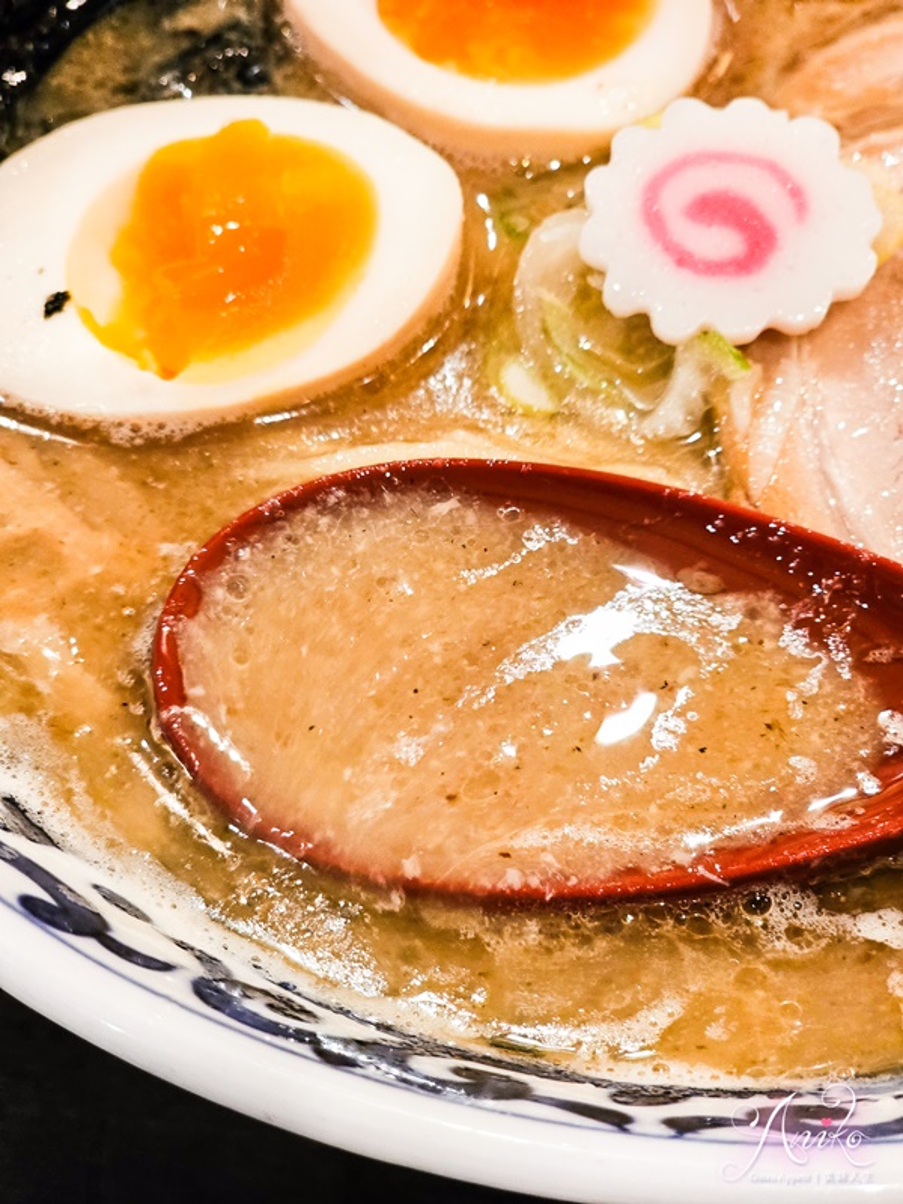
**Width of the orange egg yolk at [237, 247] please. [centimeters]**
3.5 cm

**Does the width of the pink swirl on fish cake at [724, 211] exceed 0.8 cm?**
Yes

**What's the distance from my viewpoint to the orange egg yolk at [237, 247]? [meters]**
0.177 m

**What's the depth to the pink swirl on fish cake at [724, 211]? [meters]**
0.185 m

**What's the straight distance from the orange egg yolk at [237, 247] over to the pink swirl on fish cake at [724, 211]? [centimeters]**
5.7 cm

